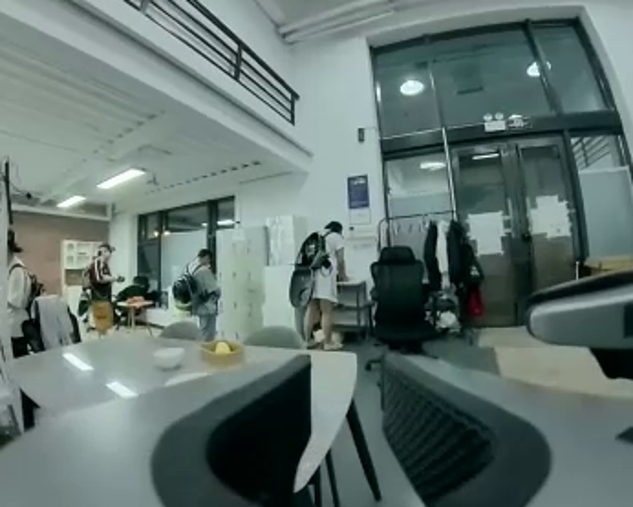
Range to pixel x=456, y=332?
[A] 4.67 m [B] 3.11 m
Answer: B
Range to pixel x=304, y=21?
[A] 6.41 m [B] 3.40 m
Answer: B
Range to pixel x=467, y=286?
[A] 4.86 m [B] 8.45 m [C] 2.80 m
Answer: C
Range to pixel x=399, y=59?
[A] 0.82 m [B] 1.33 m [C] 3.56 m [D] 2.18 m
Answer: C
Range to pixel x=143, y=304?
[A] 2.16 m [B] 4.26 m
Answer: B
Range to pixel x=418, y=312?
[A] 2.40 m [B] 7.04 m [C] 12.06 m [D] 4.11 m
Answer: A
